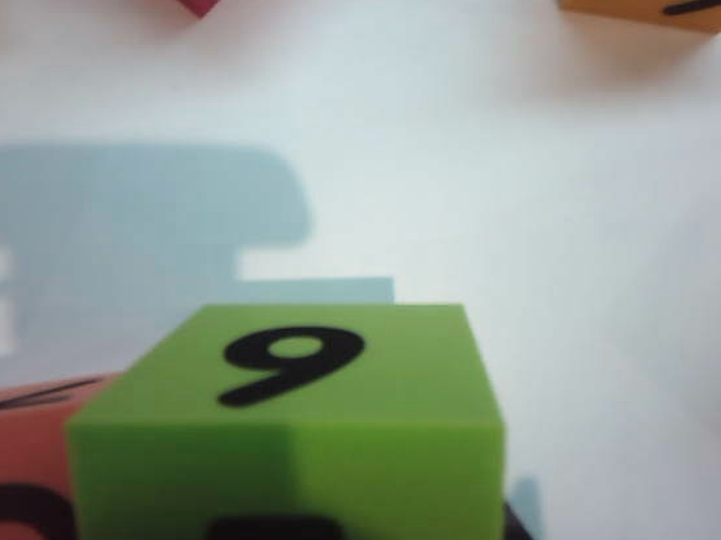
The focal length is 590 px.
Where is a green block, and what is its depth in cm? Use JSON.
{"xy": [290, 430], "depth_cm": 6.7}
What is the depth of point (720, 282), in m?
0.171
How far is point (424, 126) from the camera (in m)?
0.163
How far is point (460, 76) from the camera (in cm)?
16.6
